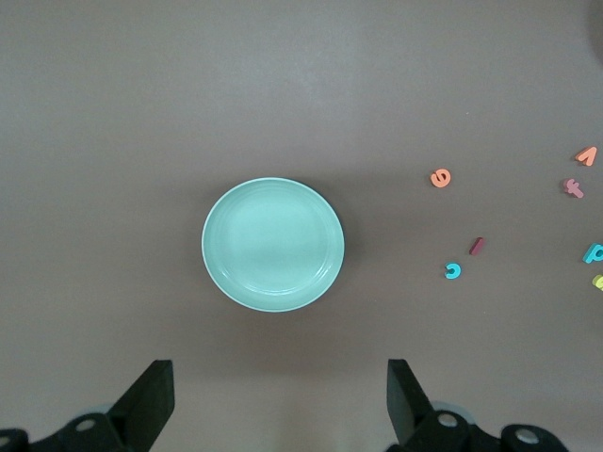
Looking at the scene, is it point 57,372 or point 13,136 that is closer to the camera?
point 13,136

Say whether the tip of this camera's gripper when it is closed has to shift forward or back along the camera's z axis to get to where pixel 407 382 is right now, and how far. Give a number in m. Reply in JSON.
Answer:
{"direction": "back", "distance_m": 0.037}

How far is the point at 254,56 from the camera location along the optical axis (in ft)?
1.511

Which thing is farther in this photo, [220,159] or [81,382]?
[81,382]

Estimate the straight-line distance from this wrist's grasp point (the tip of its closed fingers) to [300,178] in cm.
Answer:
36.8

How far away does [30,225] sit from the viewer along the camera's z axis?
0.520 m

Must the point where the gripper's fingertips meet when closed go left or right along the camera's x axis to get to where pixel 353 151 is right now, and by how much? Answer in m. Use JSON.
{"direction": "right", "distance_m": 0.077}

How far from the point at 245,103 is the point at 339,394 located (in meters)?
0.482

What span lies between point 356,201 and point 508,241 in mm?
236

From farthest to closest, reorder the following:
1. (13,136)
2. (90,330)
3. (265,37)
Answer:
(90,330) > (13,136) > (265,37)

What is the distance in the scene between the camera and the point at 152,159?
496 mm

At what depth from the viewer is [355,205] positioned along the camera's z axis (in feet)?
1.701

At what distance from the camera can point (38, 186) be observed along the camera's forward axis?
0.504 meters

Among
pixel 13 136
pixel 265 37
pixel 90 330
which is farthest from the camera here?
pixel 90 330

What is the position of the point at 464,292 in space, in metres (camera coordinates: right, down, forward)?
(0.246, 0.096, 0.560)

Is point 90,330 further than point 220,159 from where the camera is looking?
Yes

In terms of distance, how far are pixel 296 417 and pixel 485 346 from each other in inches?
13.32

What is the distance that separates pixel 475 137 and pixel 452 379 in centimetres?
39.5

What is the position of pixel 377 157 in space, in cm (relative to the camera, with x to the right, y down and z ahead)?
(10.0, -9.9, 49.9)

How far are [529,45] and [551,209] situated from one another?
0.226 metres

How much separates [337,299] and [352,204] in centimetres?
15.0

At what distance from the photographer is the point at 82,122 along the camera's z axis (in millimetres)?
480

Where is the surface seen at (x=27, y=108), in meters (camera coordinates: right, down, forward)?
(-0.362, -0.159, 0.474)

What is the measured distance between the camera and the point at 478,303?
566 mm

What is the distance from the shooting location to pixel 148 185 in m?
0.506

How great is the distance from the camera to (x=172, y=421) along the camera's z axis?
62.5 cm

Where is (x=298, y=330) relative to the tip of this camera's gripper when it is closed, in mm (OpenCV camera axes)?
(0, 96, 411)
